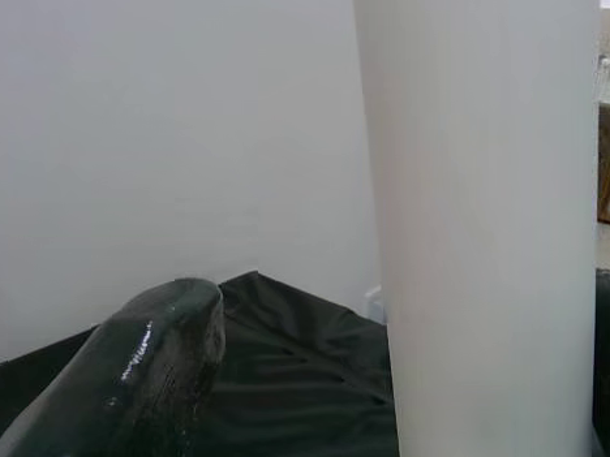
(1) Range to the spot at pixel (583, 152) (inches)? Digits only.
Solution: 2.7
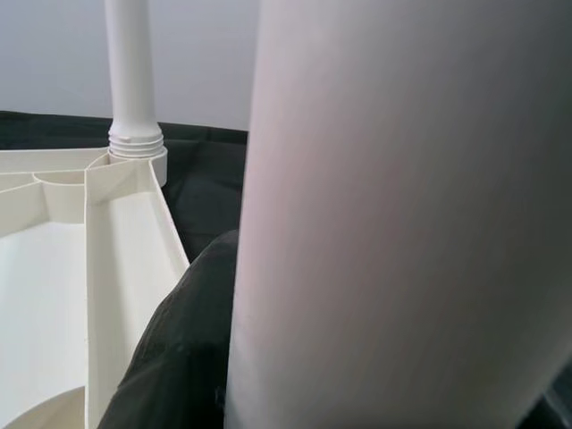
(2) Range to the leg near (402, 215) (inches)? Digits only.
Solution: 2.0
